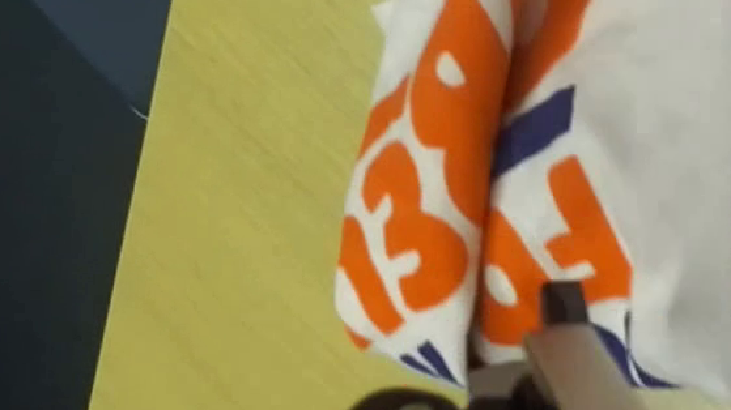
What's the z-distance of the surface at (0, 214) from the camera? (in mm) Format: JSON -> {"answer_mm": 3021}
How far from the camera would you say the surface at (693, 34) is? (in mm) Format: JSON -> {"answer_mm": 192}
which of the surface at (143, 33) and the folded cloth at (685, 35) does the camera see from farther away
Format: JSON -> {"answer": "surface at (143, 33)"}
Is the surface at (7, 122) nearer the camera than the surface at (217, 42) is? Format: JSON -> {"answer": false}
